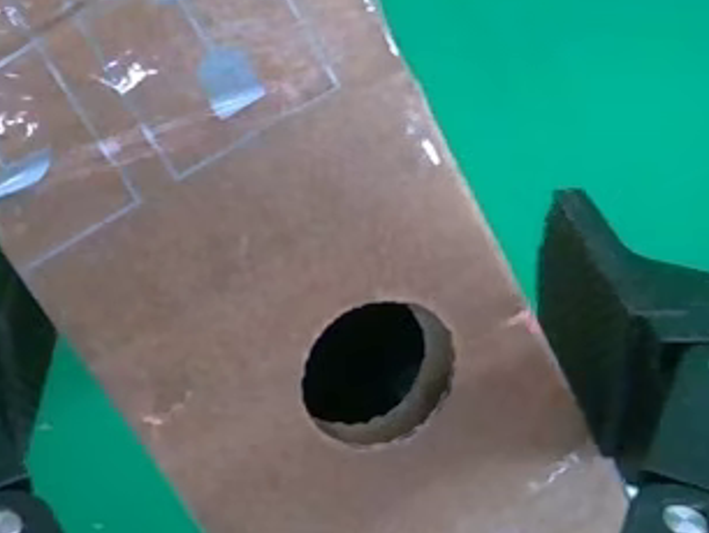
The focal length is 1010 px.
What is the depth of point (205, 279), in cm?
12.9
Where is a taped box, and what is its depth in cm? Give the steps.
Pixel: (279, 272)
Opposite edges: (46, 307), (419, 96)
Size in the image = √((419 − 46)² + (307 − 96)²) = 429 px
Real size ≈ 5.4 cm
Depth = focal length × real size ÷ size in the image = 1010 × 5.4 ÷ 429 = 12.7 cm
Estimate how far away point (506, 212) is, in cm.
39.3
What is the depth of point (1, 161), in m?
0.123
